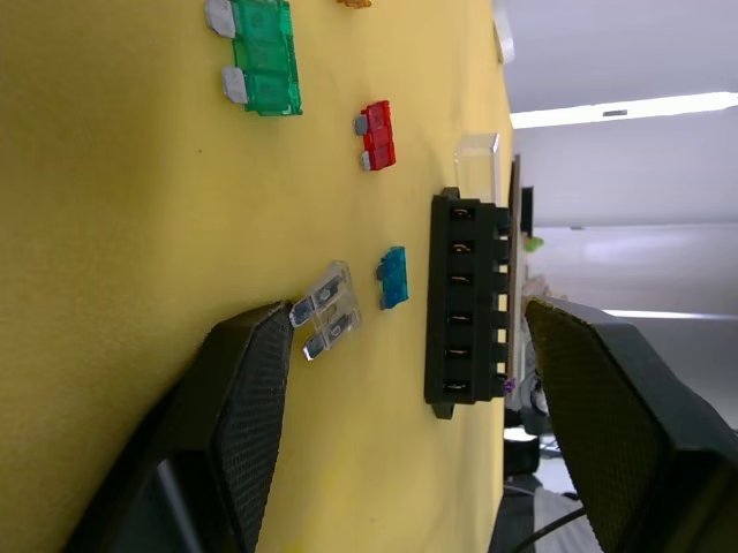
Question: Find the depth of pixel x=637, y=531.
Answer: 6.0 centimeters

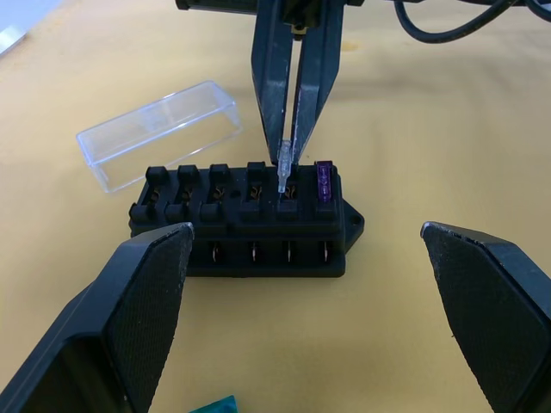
Question: Find the depth of the purple fuse at x=325, y=180.
Answer: 14.1 centimeters

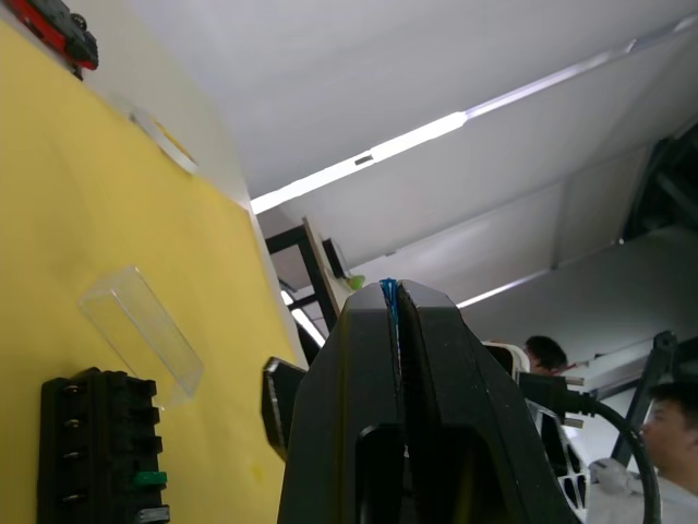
Question: Find the depth of the green fuse at x=148, y=478.
Answer: 18.2 centimeters

